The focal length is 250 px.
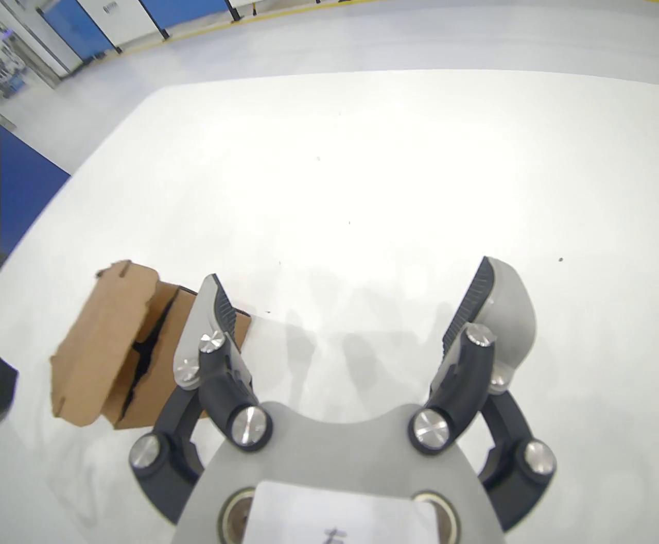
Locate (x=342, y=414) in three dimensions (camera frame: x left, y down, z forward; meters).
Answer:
(-0.004, 0.106, 0.170)

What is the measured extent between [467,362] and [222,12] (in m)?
4.906

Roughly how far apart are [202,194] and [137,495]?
0.308m

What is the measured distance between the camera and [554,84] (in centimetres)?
27.2

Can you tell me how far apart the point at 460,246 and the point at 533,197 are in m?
0.081

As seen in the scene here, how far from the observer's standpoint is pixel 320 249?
236mm

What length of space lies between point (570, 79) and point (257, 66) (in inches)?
100.65

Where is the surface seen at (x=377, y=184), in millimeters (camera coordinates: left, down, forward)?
(-42, -80, 258)

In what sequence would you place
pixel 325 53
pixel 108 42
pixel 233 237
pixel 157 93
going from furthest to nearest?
pixel 108 42
pixel 325 53
pixel 157 93
pixel 233 237

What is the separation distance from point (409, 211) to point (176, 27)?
537.5 centimetres

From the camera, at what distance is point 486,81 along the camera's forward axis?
0.971 feet

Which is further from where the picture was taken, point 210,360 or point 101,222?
point 101,222

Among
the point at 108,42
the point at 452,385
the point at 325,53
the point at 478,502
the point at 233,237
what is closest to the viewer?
the point at 478,502

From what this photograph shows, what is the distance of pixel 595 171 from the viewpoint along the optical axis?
21.1 cm

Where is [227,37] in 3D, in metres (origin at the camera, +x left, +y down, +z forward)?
(1.290, -2.598, 2.701)

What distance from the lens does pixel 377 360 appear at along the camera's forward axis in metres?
0.181

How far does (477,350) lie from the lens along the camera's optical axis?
0.071m

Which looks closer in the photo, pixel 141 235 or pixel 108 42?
pixel 141 235

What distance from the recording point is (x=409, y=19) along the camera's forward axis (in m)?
1.885

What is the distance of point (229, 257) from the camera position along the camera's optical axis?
0.840ft

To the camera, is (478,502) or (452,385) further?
(452,385)

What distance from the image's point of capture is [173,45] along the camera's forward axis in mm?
3111

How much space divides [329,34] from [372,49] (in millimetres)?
594
